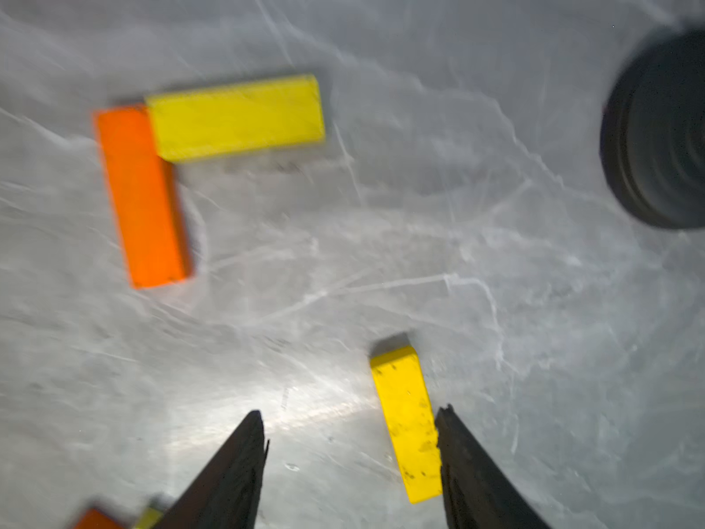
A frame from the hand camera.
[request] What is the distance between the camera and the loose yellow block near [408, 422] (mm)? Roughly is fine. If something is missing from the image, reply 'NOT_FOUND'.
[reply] The loose yellow block near [408, 422] has a depth from the camera of 189 millimetres.
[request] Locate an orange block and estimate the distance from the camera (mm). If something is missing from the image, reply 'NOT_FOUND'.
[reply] [141, 197], 160 millimetres
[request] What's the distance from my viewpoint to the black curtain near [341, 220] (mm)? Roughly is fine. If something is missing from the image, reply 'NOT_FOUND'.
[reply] NOT_FOUND
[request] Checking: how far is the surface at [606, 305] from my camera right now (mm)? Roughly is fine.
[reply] From the viewpoint of this photo, the surface at [606, 305] is 205 millimetres away.
